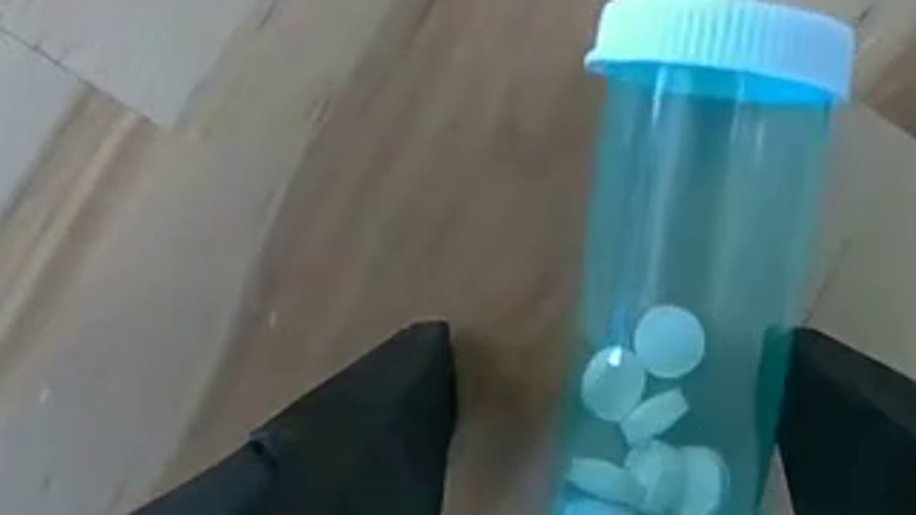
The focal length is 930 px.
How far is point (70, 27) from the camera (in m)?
0.107
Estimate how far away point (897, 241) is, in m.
0.114
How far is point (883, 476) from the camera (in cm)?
8.1
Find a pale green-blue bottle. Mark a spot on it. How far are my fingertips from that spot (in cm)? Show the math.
Where the fingertips would meet: pixel (630, 373), depth ≈ 11.0 cm
Pale green-blue bottle: pixel (676, 361), depth ≈ 9.8 cm
Ahead = object depth - fingertip depth = 9.8 - 11.0 = -1.2 cm
Right of the fingertips ≈ 0.4 cm
Down from the fingertips ≈ -0.3 cm
Total distance = √(ahead² + right² + down²) = √((-1.2)² + 0.4² + (-0.3)²) = 1.3 cm
